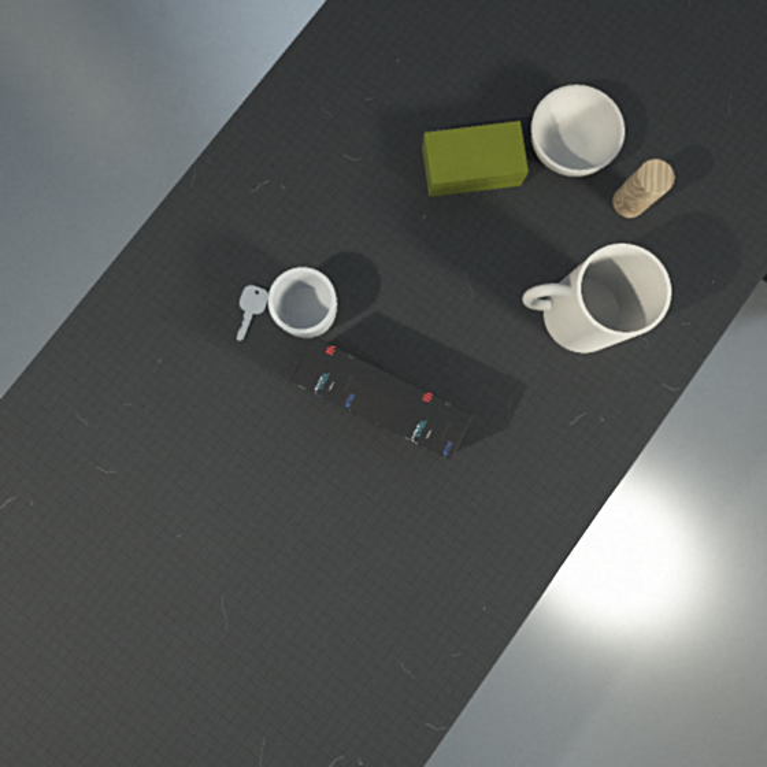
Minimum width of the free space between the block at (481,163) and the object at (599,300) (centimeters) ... 10.4cm
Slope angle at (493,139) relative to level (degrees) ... 0°
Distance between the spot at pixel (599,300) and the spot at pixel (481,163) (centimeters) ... 17.4cm
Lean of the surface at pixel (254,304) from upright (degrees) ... 89°
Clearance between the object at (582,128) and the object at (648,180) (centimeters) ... 2.3cm
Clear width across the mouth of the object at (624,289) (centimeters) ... 7.1cm
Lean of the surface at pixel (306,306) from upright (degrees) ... 90°
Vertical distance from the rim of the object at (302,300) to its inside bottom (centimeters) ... 3.9cm
